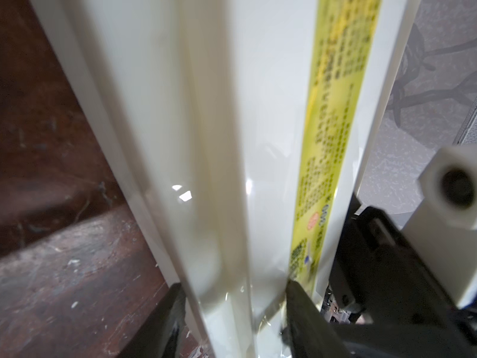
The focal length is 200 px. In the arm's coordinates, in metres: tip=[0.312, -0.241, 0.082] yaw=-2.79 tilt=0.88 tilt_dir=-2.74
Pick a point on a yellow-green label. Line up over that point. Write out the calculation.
Yellow-green label: at (346, 18)
Where the gripper would land: (235, 291)
Offset right in the picture ≈ 0.015 m
Offset up in the picture ≈ 0.099 m
Picture right, in the arm's axes = (cos(yaw), sin(yaw)) = (cos(-2.79), sin(-2.79)) = (-0.939, -0.344)
Picture up, in the arm's axes = (-sin(yaw), cos(yaw)) = (0.344, -0.939)
Move = offset right * picture right + offset up * picture up = 0.015 * (-0.939, -0.344) + 0.099 * (0.344, -0.939) = (0.020, -0.098) m
Target = tip + move = (0.312, -0.241) + (0.020, -0.098) = (0.332, -0.339) m
Distance to move = sqrt(0.020^2 + (-0.098)^2) = 0.100 m
Lined up to begin with (within 0.02 m)? 0.100 >= 0.02, so no
